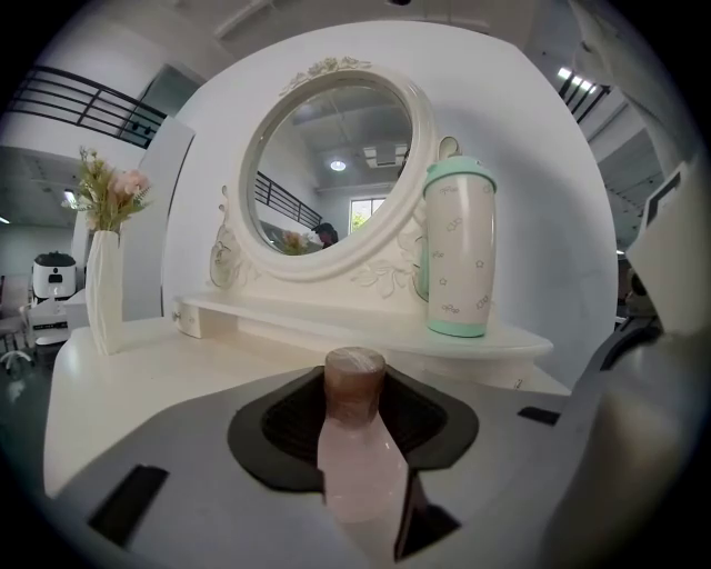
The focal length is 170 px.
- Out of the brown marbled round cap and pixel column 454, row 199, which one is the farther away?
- pixel column 454, row 199
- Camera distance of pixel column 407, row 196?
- 0.244 m
